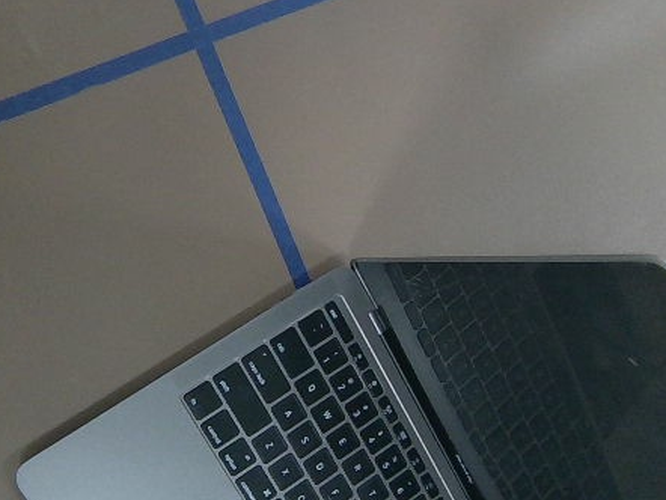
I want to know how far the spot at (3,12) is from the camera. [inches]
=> Its depth is about 13.6 in.
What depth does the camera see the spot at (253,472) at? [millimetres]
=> The camera is 391 mm from the spot at (253,472).
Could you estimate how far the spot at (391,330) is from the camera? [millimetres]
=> It's 415 mm away.
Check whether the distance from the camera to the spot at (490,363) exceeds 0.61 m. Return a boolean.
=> false
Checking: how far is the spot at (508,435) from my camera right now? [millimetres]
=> Depth: 367 mm.
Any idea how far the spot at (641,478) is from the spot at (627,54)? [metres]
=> Around 0.285 m, point to point.
